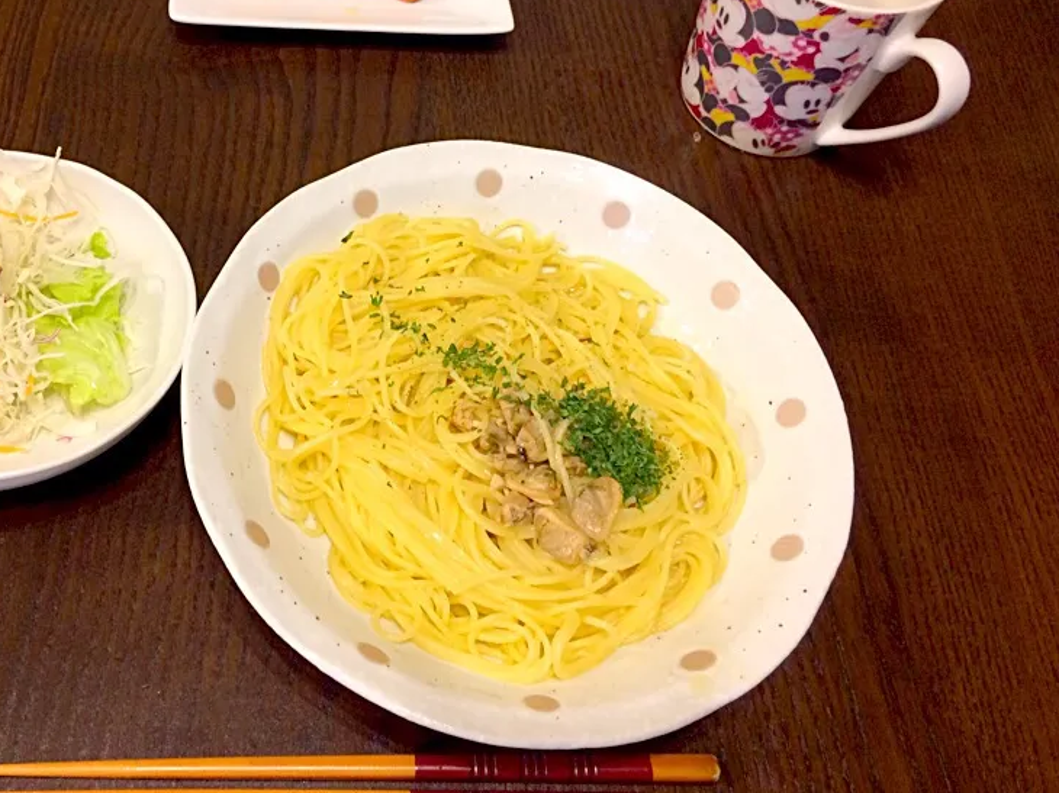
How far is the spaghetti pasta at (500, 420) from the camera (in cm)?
46.6
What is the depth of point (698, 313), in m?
0.449
